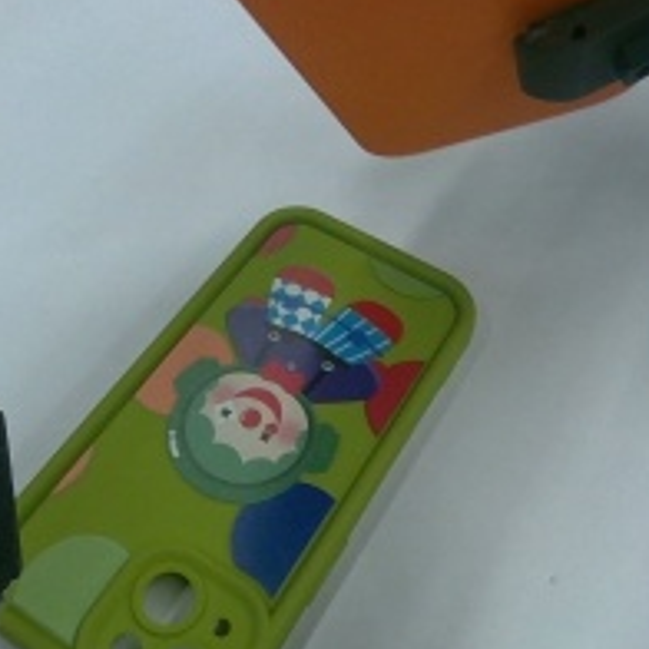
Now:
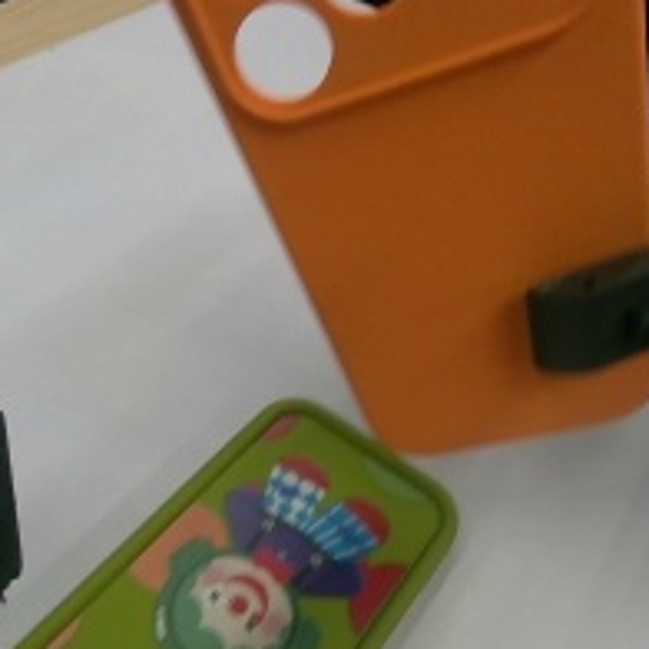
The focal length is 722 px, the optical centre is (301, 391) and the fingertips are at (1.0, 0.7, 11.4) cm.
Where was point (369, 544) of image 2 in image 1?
[382, 345]
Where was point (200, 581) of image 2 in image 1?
[209, 399]
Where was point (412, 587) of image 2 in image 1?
[431, 383]
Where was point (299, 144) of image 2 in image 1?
out of view
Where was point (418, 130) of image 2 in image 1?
out of view
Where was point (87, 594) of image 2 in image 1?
[97, 423]
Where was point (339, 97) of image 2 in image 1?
out of view
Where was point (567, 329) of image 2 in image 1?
[555, 67]
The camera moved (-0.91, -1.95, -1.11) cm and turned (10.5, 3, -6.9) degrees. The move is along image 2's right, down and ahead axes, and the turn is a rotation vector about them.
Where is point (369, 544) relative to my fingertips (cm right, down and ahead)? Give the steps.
Match in image 1: (382, 345)
Lens distortion: small
Corrected for the turn = (382, 345) rotated by (-10.5, -3, 6.9) degrees = (341, 485)
Parallax in y = 485 − 544 = -59 px
Pixels from centre = 485 − 391 = 94 px
Depth = (focal length × move down − pixels from centre × move ahead) ÷ parallax = (722 × (-1.95) − 94 × (-1.11)) ÷ (-59) = (-1407.9 − (-104.34)) ÷ (-59) = -1303.56 ÷ (-59) = 22.1 cm
Right of the camera = (x − centre x) × depth ÷ focal length = (369 − 301) × 22.1 ÷ 722 = 2.1 cm
Down from the camera = (y − centre y) × depth ÷ focal length = (544 − 391) × 22.1 ÷ 722 = 4.7 cm
From the fingertips = (right, down, depth) − fingertips = (2.1, 4.7, 22.1) − (1.0, 0.7, 11.4) = (1.1, 4.0, 10.7) cm
Would the fingertips close on that exact spot? no
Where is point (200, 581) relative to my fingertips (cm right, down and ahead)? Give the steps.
Match in image 1: (209, 399)
Lens distortion: small
Corrected for the turn = (209, 399) rotated by (-10.5, -3, 6.9) degrees = (160, 520)
Parallax in y = 520 − 581 = -61 px
Pixels from centre = 520 − 391 = 129 px
Depth = (focal length × move down − pixels from centre × move ahead) ÷ parallax = (722 × (-1.95) − 129 × (-1.11)) ÷ (-61) = (-1407.9 − (-143.19)) ÷ (-61) = -1264.71 ÷ (-61) = 20.7 cm
Right of the camera = (x − centre x) × depth ÷ focal length = (200 − 301) × 20.7 ÷ 722 = -2.9 cm
Down from the camera = (y − centre y) × depth ÷ focal length = (581 − 391) × 20.7 ÷ 722 = 5.4 cm
From the fingertips = (right, down, depth) − fingertips = (-2.9, 5.4, 20.7) − (1.0, 0.7, 11.4) = (-3.9, 4.7, 9.3) cm
Would the fingertips close on that exact spot? no
